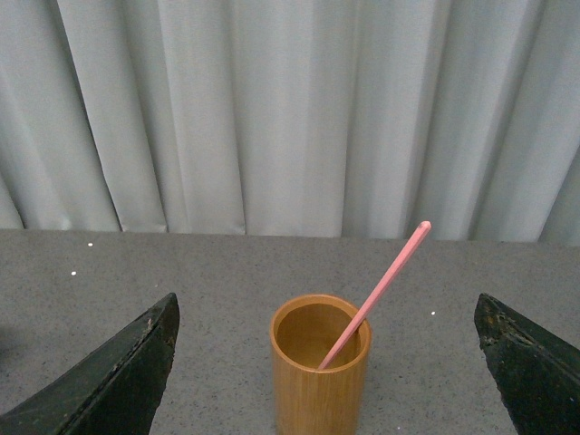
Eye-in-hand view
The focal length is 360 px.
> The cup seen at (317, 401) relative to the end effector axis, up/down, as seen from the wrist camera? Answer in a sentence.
Go 186 mm down.
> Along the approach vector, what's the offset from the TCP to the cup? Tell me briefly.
93 mm more.
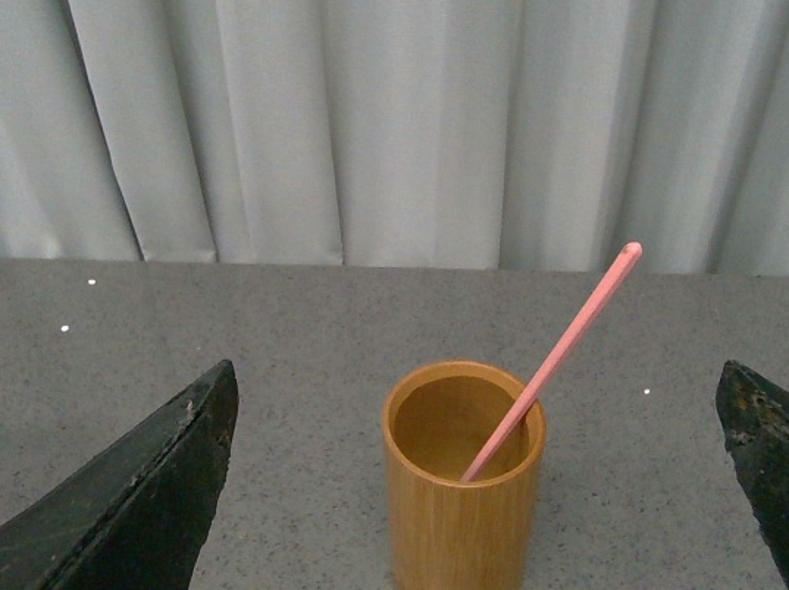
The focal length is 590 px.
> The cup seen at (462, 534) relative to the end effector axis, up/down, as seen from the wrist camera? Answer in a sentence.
Go 187 mm down.
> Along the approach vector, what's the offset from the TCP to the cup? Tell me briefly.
94 mm more.
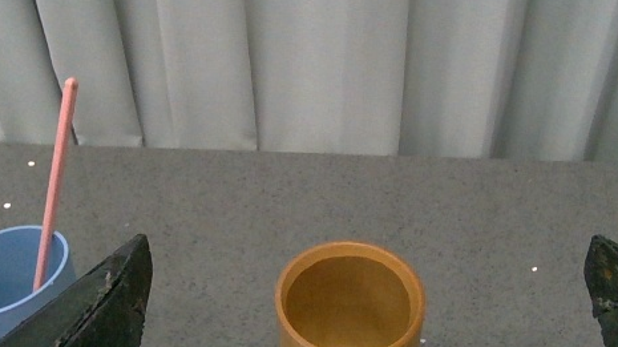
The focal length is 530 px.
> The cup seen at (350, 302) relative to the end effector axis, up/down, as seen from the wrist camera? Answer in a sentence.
Go 195 mm down.
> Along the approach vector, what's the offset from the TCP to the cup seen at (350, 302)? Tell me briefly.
162 mm more.
